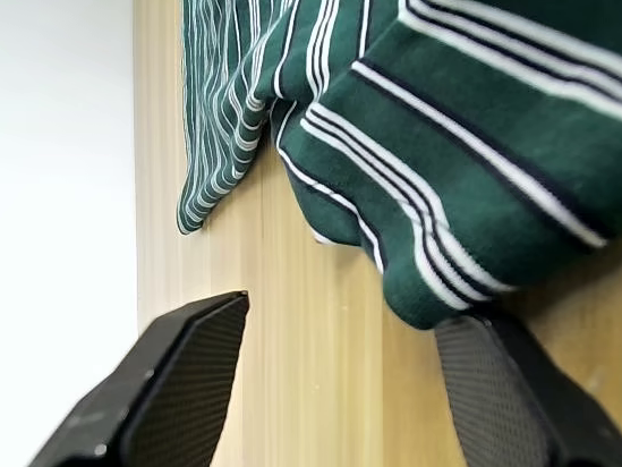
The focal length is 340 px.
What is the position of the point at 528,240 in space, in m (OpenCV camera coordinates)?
(0.041, 0.001, 0.062)

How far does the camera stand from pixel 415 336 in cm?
10.9

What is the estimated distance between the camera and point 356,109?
0.093 meters

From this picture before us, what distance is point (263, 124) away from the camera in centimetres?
18.4

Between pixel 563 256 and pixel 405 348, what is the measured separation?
63mm

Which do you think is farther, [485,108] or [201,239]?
[201,239]

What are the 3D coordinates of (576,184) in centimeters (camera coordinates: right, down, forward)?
(4.5, -0.8, 5.7)

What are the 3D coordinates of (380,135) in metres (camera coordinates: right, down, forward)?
(0.018, -0.025, 0.089)

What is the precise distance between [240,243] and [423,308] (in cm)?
17.4

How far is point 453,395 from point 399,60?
0.079 metres

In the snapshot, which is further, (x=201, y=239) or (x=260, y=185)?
(x=201, y=239)

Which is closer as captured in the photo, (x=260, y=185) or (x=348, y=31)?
(x=348, y=31)

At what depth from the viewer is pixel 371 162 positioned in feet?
0.307

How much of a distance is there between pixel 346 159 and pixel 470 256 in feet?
0.156

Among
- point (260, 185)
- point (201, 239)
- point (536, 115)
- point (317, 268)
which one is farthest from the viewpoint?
point (201, 239)

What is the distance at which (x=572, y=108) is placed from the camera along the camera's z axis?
0.061m

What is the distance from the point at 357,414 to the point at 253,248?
0.394 feet

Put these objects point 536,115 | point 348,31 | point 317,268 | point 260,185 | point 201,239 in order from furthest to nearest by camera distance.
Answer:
point 201,239, point 260,185, point 317,268, point 348,31, point 536,115

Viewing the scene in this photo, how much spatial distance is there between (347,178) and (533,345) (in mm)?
64

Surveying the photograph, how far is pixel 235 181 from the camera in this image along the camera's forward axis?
234 mm

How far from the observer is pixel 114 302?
2.123 ft

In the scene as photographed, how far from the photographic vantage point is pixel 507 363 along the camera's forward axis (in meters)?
0.057

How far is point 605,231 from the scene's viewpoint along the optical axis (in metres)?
0.057
